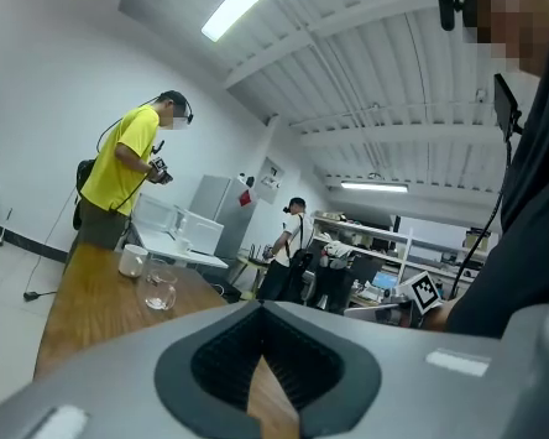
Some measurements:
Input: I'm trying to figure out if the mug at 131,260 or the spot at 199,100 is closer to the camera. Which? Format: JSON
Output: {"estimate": "mug at 131,260"}
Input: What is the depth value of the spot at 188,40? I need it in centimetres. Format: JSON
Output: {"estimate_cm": 153.3}
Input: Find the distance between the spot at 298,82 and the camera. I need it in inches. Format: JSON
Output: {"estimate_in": 76.7}
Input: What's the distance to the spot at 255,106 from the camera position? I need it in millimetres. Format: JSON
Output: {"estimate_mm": 2545}
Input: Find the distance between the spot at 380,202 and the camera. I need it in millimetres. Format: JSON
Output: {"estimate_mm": 3693}
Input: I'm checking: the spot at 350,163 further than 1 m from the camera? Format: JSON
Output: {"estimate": true}
